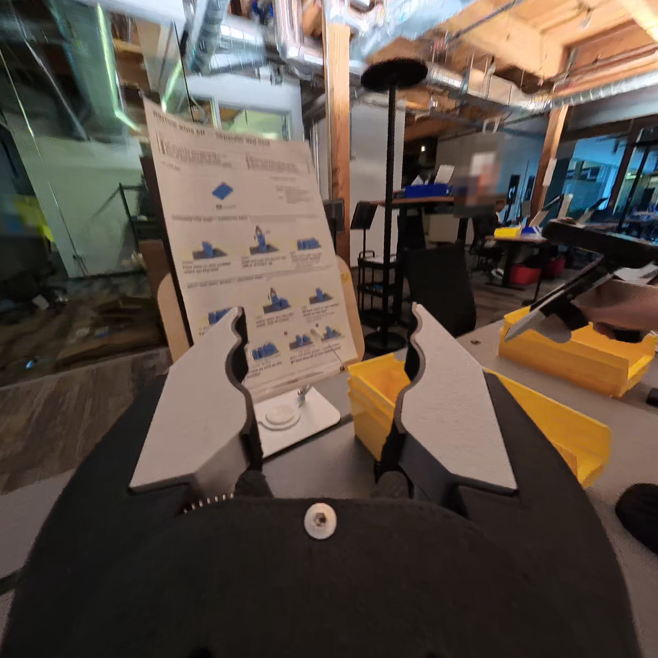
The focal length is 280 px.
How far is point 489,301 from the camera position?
360.2cm

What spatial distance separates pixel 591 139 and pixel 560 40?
1.738 metres

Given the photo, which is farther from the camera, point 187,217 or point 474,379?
point 187,217

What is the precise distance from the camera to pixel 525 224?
15.248ft

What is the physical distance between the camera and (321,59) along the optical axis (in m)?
2.684

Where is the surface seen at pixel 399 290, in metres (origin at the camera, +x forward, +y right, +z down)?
(2.793, 0.713, -0.390)

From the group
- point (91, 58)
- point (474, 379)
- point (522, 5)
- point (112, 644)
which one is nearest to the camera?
point (112, 644)

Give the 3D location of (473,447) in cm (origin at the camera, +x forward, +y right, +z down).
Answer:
(6.7, 3.5, 2.9)

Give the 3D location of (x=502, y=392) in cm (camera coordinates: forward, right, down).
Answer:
(8.1, 5.1, 1.9)

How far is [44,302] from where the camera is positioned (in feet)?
11.960

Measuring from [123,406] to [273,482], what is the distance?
184.9 centimetres

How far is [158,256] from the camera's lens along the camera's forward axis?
7.661ft

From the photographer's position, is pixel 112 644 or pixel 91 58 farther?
pixel 91 58

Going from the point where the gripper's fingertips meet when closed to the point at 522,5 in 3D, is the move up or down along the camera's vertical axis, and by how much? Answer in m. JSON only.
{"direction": "up", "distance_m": 4.000}

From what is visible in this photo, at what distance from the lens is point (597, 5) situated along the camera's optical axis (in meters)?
3.523

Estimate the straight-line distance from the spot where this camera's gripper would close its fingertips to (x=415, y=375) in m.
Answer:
0.072

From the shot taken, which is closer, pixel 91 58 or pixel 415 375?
pixel 415 375

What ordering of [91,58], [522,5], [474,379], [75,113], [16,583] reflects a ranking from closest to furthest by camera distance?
[474,379], [16,583], [91,58], [522,5], [75,113]

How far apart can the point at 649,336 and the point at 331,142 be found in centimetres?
294.4

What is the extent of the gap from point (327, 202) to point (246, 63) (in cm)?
181.9

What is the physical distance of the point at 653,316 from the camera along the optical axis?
329mm

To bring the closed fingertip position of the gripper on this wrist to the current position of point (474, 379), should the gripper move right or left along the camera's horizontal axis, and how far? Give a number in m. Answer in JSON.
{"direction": "right", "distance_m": 0.046}

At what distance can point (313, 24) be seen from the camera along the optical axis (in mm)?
2748

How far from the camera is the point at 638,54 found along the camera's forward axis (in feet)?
12.625

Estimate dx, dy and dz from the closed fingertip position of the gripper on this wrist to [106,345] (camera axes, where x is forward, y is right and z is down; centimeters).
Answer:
(225.5, -194.3, 15.6)

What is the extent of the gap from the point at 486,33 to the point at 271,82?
2761 millimetres

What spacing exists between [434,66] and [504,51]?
1.132 metres
